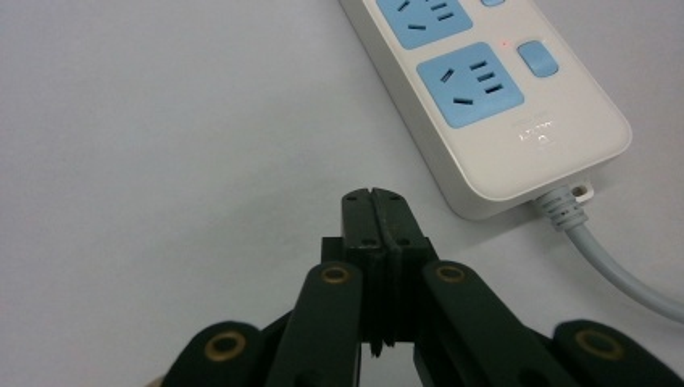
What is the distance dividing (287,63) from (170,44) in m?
0.07

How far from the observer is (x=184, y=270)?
0.498 ft

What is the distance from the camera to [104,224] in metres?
0.16

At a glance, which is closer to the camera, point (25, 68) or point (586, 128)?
point (586, 128)

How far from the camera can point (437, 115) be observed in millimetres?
139

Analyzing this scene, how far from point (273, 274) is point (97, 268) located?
79 mm

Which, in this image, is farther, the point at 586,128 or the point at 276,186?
the point at 276,186

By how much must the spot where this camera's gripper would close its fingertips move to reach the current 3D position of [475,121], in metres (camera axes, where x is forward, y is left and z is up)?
(0.024, -0.043, 0.036)

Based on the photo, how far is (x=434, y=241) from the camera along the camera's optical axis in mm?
152

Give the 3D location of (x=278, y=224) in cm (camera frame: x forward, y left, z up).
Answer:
(15.7, 2.9, -1.4)

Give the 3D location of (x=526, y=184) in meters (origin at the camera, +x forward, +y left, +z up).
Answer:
(0.128, -0.068, 0.003)

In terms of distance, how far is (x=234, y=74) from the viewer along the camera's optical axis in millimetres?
186

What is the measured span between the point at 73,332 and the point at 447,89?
185 mm

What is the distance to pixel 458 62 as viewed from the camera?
0.482 feet

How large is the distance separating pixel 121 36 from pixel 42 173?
0.286ft

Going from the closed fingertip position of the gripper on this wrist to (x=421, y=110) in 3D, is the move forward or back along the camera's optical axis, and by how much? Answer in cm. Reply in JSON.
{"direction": "forward", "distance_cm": 3.0}

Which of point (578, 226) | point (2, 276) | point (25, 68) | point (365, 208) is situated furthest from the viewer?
point (25, 68)

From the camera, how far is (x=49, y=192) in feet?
0.55

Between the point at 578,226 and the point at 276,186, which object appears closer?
the point at 578,226

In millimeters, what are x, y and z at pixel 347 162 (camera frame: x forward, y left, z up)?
(166, -3, 15)

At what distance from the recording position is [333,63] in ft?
0.61

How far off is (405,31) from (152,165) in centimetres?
13.4

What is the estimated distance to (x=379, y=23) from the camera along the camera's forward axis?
0.16m

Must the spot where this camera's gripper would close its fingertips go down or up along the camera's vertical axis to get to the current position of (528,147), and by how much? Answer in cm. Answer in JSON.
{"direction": "up", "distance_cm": 2.5}

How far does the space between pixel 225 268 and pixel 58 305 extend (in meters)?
0.07

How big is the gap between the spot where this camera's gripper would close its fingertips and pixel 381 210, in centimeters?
1.6

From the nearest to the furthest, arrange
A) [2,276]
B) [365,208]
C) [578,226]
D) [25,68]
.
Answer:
[365,208] → [578,226] → [2,276] → [25,68]
